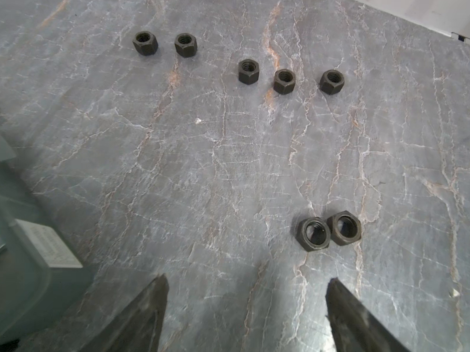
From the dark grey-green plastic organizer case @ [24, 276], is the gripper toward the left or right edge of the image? right
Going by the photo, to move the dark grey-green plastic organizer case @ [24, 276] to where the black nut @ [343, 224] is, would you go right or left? right
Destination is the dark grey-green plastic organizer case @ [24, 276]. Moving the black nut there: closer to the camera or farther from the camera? closer
